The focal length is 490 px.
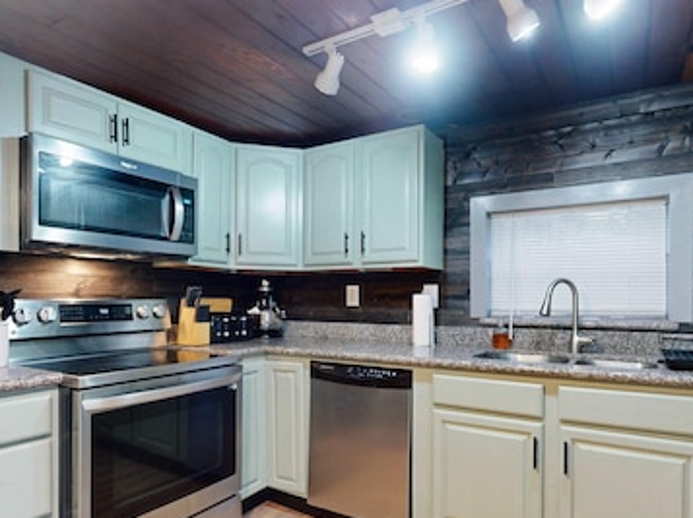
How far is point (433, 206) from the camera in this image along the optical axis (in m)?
2.79

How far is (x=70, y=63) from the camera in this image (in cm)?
219

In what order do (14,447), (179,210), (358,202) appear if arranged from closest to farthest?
1. (14,447)
2. (179,210)
3. (358,202)

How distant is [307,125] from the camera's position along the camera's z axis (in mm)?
2987

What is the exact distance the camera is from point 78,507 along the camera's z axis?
5.27 ft

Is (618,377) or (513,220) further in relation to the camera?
(513,220)

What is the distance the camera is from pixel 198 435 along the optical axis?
6.83 feet

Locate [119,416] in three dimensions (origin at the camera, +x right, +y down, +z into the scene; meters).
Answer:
(-0.83, 0.58, 1.75)

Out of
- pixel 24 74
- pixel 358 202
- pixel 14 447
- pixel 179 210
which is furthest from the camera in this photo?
pixel 358 202

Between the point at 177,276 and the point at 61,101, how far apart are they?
1.13 metres

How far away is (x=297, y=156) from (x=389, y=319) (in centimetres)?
115

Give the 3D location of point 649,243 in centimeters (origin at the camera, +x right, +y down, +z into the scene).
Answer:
(145, -6, 240)

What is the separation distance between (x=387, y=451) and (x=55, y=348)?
62.9 inches

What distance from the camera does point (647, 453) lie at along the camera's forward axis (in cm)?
168

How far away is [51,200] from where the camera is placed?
6.44 feet

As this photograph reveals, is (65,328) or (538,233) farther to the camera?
(538,233)

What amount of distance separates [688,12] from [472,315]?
157cm

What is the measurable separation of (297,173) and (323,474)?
1.76m

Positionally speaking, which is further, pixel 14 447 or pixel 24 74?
pixel 24 74

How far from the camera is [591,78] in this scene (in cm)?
233

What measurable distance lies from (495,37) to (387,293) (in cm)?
153

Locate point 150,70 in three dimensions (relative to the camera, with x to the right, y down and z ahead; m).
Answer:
(-0.86, -0.81, 2.27)

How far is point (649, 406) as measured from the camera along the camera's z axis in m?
1.69
